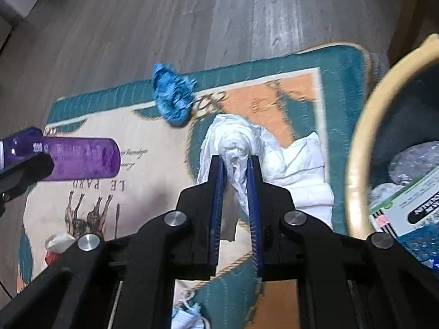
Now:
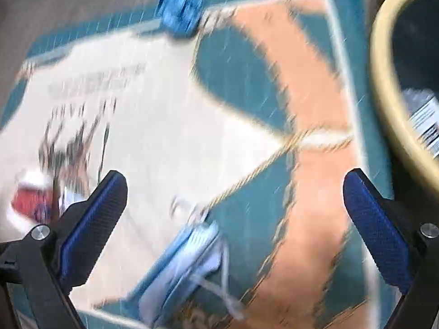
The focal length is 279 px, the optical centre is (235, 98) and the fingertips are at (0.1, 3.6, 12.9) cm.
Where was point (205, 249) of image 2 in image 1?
[188, 325]
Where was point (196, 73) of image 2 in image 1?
[189, 163]
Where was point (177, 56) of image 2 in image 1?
[173, 142]
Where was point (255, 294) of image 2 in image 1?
out of view
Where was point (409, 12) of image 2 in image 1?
[403, 95]
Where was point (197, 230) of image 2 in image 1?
[181, 311]
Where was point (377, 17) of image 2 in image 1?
[362, 114]
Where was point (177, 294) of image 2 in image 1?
out of view
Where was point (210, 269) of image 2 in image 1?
out of view
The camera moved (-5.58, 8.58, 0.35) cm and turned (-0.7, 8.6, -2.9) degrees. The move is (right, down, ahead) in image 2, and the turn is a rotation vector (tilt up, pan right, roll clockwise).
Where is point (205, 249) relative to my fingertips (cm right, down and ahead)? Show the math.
Same point in image 1: (188, 325)
Lens distortion: too large to triangulate
Depth by eye: about 16.5 cm
Right of the camera: about -2.0 cm
Down from the camera: about 10.0 cm
Offset = (right, down, depth) - fingertips = (-2.0, 10.0, 16.5) - (0.1, 3.6, 12.9) = (-2.1, 6.4, 3.6) cm
Would the fingertips close on that exact spot? no
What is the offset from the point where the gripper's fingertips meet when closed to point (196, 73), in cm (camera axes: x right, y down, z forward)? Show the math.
Same point in image 1: (189, 163)
Lens distortion: small
Corrected for the turn = (189, 163) rotated by (0.7, -8.6, 2.9) degrees = (141, 158)
Disparity in y = 158 - 73 = 85 px
Pixels from centre = 158 - 98 = 60 px
Depth = (focal length * move down - pixels from centre * move ahead) / disparity = (279 * 8.58 - 60 * 0.35) / 85 = (2393.82 - 21) / 85 = 2372.82 / 85 = 27.9 cm
Right of the camera = (x - centre x) * depth / focal length = (196 - 235) * 27.9 / 279 = -3.9 cm
Down from the camera = (y - centre y) * depth / focal length = (73 - 98) * 27.9 / 279 = -2.5 cm
Offset = (right, down, depth) - fingertips = (-3.9, -2.5, 27.9) - (0.1, 3.6, 12.9) = (-4.0, -6.1, 15.0) cm
Would the fingertips close on that exact spot? no
